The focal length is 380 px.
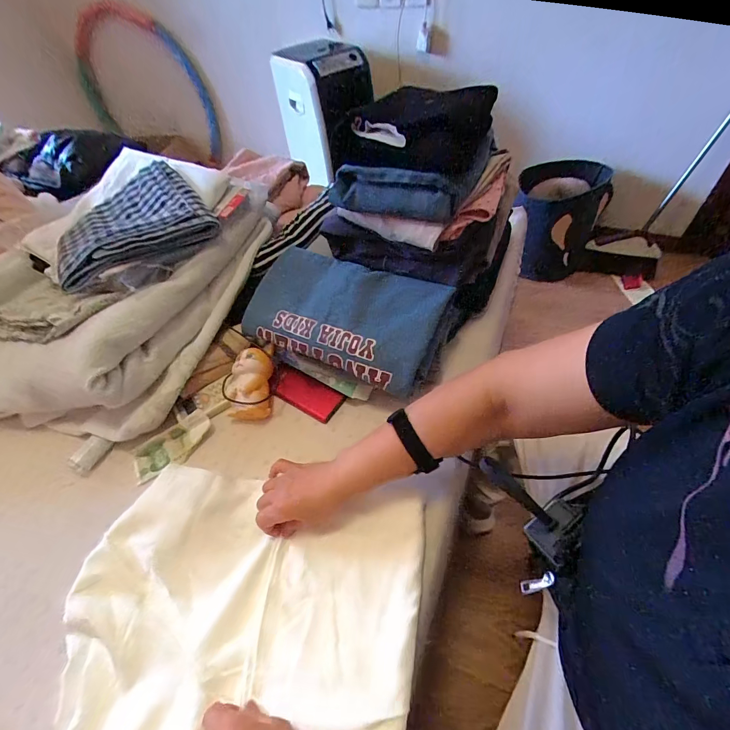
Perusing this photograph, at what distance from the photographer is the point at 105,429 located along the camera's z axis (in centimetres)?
56.8

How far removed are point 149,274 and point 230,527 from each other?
394 mm

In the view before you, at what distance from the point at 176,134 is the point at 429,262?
1934 mm

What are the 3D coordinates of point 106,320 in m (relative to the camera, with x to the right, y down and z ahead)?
(-0.361, -0.063, 0.526)

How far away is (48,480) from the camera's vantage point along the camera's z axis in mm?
551

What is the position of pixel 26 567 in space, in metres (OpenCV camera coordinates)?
(-0.434, 0.261, 0.483)

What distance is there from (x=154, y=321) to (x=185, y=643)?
425 millimetres

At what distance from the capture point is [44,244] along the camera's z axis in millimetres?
687

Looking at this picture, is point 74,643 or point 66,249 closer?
point 74,643

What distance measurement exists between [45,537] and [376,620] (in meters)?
0.451

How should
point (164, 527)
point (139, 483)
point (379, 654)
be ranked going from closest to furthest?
point (379, 654), point (164, 527), point (139, 483)

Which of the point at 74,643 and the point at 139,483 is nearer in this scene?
the point at 74,643

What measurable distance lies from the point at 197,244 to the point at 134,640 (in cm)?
54.7

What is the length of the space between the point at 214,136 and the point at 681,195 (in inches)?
78.70

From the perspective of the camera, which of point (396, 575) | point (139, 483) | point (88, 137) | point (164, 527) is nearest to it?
point (396, 575)

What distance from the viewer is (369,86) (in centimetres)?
136.2

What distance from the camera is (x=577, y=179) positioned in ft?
4.448

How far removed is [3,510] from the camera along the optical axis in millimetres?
522

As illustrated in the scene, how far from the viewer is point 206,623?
42.5 cm

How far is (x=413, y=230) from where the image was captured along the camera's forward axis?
1.738ft

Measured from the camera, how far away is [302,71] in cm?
123.3

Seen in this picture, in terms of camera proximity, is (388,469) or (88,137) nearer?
(388,469)

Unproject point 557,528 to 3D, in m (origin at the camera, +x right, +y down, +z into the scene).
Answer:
(0.182, 0.155, 0.356)
